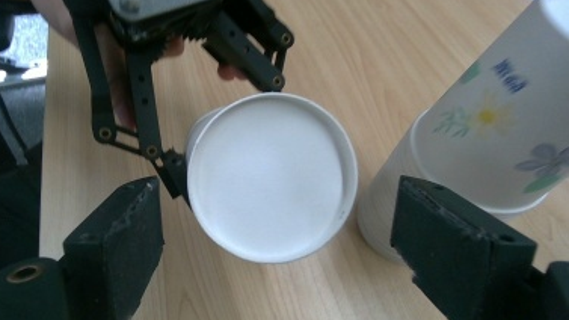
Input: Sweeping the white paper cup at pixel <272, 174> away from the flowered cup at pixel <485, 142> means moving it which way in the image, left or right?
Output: Left.
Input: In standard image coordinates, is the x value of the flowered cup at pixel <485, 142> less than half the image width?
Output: No.
